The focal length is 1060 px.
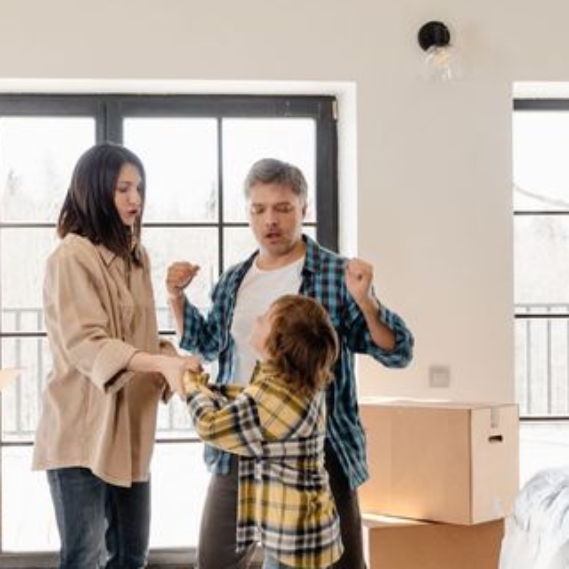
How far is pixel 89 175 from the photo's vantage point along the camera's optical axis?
2.39 m

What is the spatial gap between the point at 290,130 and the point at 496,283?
869 millimetres

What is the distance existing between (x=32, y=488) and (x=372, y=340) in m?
1.56

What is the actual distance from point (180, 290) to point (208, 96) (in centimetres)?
121

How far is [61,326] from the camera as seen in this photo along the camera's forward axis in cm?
230

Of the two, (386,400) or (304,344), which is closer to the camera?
(304,344)

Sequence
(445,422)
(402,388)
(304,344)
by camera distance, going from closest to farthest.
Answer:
1. (304,344)
2. (445,422)
3. (402,388)

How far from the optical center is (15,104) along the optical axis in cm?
349

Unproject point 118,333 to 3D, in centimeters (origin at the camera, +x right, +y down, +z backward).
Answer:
(-38, 11, -240)

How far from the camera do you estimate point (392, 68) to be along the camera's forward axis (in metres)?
3.53

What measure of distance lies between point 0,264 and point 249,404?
1.72m

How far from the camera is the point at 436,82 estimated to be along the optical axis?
355 cm

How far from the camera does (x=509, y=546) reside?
2624 millimetres

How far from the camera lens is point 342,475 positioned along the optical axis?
252 centimetres

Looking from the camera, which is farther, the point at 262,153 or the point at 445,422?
the point at 262,153

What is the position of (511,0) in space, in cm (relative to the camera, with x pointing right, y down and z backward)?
(75, -94, -360)

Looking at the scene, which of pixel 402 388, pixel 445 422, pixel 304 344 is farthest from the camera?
pixel 402 388

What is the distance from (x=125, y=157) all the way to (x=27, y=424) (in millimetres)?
1485

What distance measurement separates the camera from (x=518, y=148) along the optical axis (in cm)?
383

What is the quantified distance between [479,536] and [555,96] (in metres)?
1.62

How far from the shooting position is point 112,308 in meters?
2.39

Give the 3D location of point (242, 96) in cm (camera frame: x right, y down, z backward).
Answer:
(-14, -64, -362)
